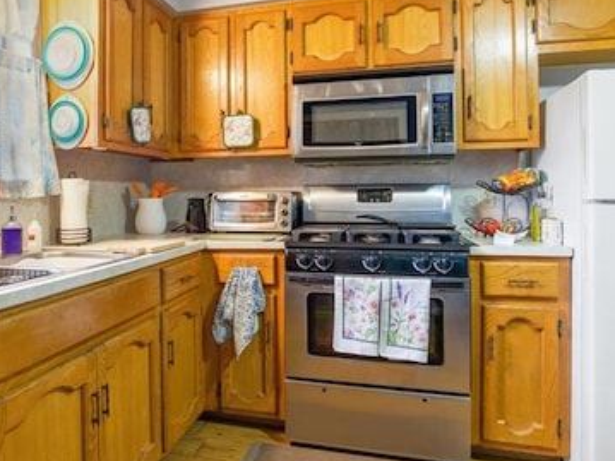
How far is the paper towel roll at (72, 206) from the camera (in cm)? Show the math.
Endpoints: (75, 177), (73, 229)
Physical size ≈ 23.8 cm
Size in the image = √((75 − 73)² + (229 − 177)²) = 52 px
Focal length ≈ 480 px
Distance from the camera = focal length × physical size / size in the image = 480 × 23.8 / 52 = 219.7 cm
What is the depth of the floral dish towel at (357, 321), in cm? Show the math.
Endpoints: (358, 275), (355, 356)
Physical size ≈ 34.7 cm
Size in the image = √((358 − 355)² + (356 − 275)²) = 81 px
Distance from the camera = focal length × physical size / size in the image = 480 × 34.7 / 81 = 205.6 cm
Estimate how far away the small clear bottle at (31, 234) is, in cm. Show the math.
Endpoints: (33, 218), (32, 253)
Physical size ≈ 14.3 cm
Size in the image = √((33 − 32)² + (253 − 218)²) = 35 px
Distance from the camera = focal length × physical size / size in the image = 480 × 14.3 / 35 = 196.1 cm
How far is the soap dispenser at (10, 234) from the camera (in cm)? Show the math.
Endpoints: (10, 205), (12, 256)
Physical size ≈ 19.6 cm
Size in the image = √((12 − 10)² + (256 − 205)²) = 51 px
Distance from the camera = focal length × physical size / size in the image = 480 × 19.6 / 51 = 184.5 cm
